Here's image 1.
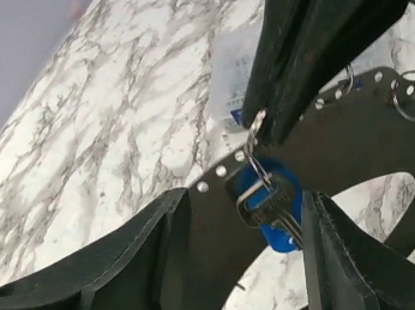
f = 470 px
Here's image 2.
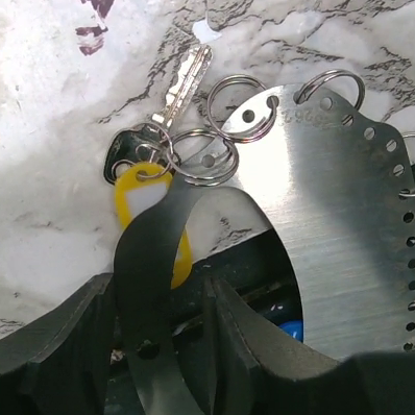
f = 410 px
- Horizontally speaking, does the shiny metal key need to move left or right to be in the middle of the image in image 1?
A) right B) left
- B) left
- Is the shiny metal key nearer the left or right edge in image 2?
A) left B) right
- A) left
